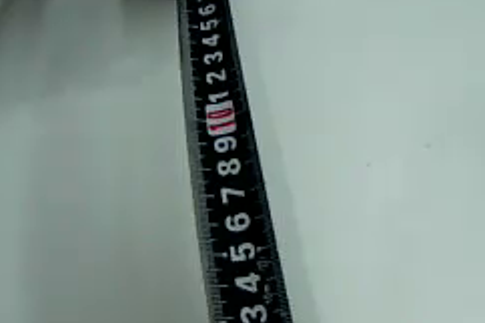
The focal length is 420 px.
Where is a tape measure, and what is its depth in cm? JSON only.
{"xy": [251, 315], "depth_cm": 12.0}
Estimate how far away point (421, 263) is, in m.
0.139
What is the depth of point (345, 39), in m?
0.179
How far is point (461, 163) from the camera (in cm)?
15.2
